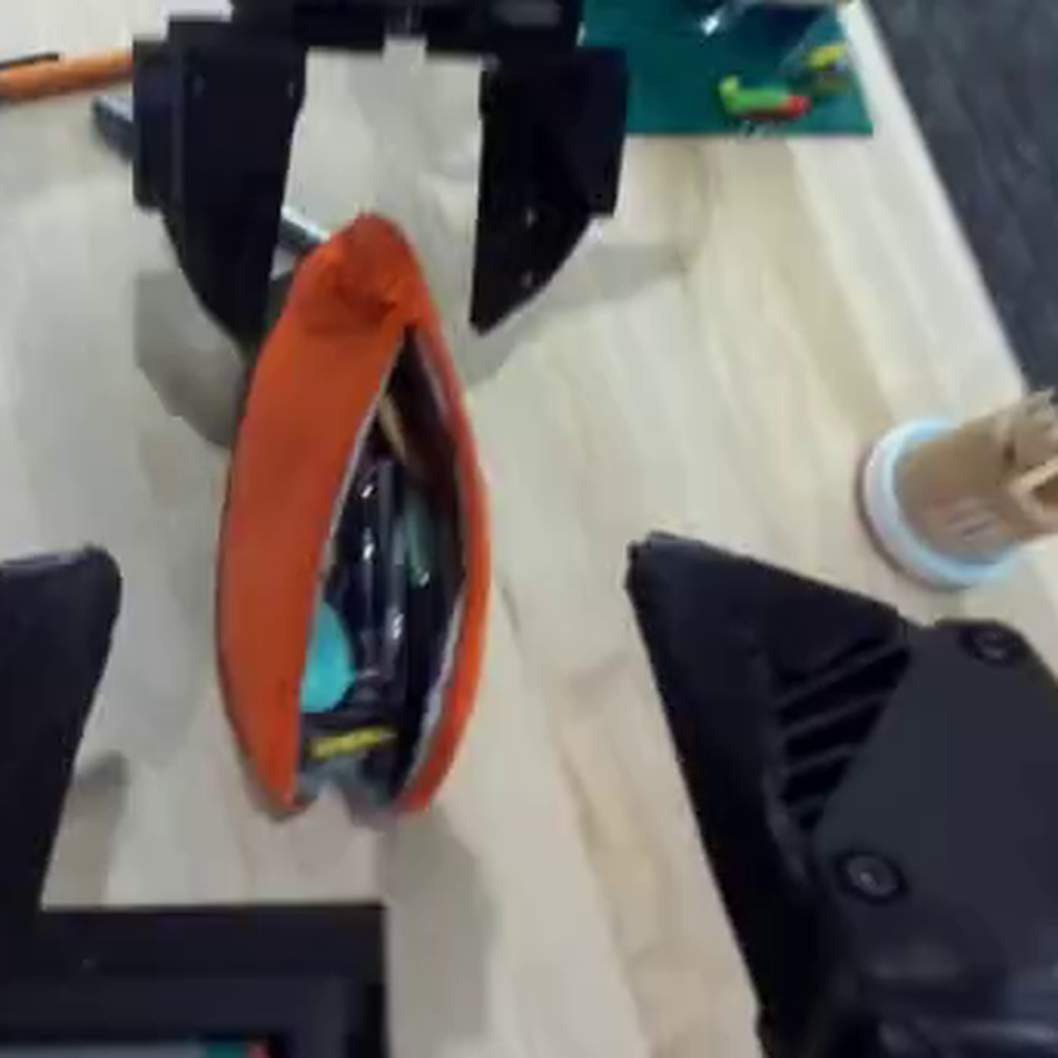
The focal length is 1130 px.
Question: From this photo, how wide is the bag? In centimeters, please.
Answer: 9.4

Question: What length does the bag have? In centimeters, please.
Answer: 22.4

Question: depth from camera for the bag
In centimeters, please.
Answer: 41.0

